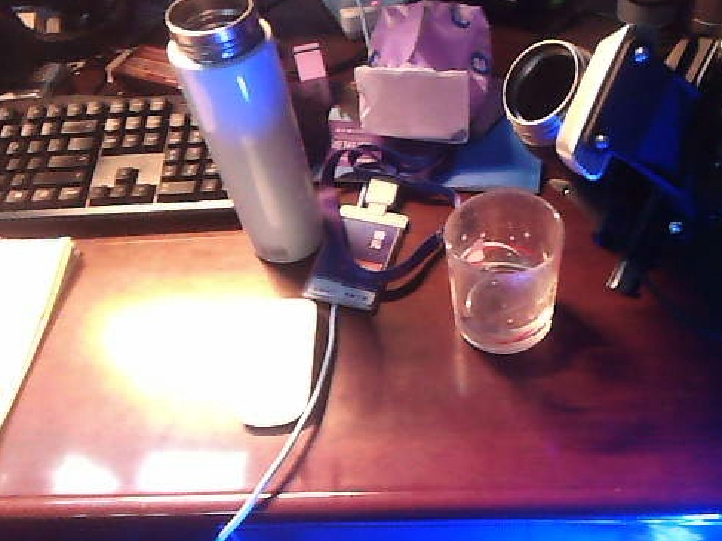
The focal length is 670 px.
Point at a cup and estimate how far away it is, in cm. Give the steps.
Location: (504, 234)
Opposite edges: (499, 190), (518, 352)
Apparent span = √((518 − 499)² + (352 − 190)²) = 163 px
Physical span ≈ 11.6 cm
Depth = focal length × physical span ÷ apparent span = 670 × 11.6 ÷ 163 = 47.7 cm
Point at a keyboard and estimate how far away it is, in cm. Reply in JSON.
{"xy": [60, 156], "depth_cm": 61.5}
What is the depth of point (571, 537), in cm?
44.4
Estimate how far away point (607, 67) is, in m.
0.34
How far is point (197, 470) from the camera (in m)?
0.46
